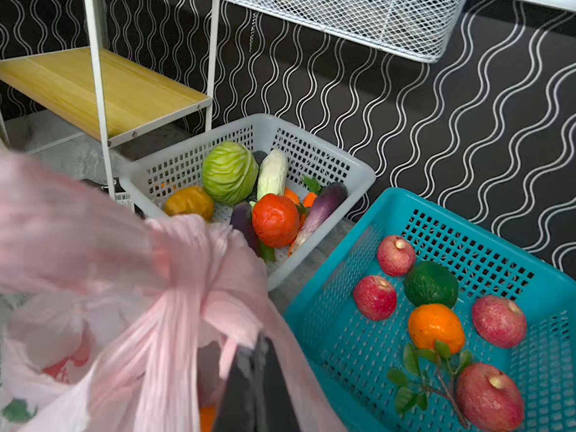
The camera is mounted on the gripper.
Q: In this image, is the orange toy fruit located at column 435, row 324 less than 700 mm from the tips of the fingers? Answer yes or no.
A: Yes.
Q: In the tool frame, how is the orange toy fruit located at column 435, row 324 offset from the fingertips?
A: Right by 224 mm / down by 242 mm / forward by 208 mm.
